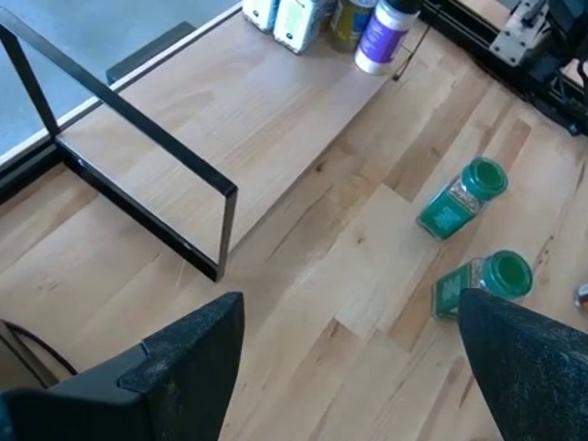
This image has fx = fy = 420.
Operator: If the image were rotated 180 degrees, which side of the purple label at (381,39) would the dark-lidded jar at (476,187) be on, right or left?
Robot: left
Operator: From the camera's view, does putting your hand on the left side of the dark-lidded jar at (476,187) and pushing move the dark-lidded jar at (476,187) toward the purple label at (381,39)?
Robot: no
